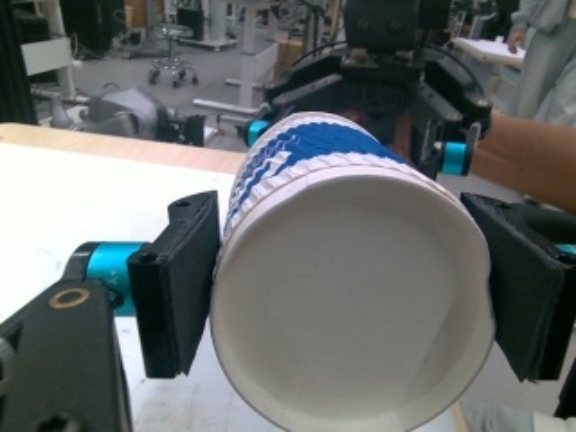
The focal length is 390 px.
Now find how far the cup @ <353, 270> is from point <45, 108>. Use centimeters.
~266.6 centimeters.
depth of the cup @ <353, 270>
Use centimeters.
~7.8 centimeters.
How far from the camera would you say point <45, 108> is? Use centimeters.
~226.6 centimeters.
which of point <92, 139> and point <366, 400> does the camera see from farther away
Point <92, 139>.
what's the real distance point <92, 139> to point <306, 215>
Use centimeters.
~59.2 centimeters.
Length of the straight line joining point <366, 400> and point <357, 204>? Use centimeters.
~4.6 centimeters.
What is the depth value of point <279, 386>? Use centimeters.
~8.6 centimeters.
